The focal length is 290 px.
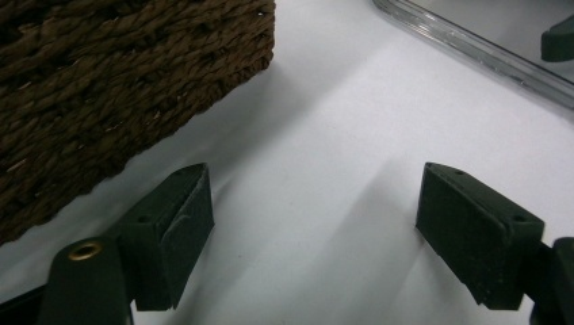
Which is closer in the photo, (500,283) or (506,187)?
(500,283)

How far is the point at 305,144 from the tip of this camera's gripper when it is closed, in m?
0.016

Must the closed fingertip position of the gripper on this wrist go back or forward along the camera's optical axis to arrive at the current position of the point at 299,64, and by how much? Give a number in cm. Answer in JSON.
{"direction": "forward", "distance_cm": 2.9}

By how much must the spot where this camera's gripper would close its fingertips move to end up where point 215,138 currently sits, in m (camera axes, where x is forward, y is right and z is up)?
(0.006, -0.039, 0.017)

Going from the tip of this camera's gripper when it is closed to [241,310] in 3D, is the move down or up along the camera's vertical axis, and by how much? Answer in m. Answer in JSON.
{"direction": "down", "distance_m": 0.038}

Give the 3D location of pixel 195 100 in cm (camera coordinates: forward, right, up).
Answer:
(11.3, -3.6, 2.4)

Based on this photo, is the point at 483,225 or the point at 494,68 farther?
the point at 494,68

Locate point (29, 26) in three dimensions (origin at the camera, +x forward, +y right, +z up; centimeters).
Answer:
(6.6, -5.9, 3.1)

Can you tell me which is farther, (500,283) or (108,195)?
(108,195)

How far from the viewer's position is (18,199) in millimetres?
85

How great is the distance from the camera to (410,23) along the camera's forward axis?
158 millimetres

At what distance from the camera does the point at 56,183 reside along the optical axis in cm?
9.1

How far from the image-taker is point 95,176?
101 mm

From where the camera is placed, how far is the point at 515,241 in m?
0.060

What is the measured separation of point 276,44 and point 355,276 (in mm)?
115

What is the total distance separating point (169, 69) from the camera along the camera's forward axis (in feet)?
0.326

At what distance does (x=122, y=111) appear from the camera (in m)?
0.095

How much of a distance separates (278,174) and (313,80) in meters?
0.052

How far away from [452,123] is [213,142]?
103 mm

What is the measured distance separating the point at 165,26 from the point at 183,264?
70mm

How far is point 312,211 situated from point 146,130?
0.216 feet

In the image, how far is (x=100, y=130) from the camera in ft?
0.304

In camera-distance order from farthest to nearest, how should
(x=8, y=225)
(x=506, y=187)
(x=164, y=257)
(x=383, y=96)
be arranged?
1. (x=383, y=96)
2. (x=506, y=187)
3. (x=8, y=225)
4. (x=164, y=257)

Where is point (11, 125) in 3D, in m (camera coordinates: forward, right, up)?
(0.075, -0.071, 0.010)

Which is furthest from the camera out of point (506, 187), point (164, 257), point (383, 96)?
point (383, 96)

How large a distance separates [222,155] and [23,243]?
0.071 meters

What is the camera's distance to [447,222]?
3.07 inches
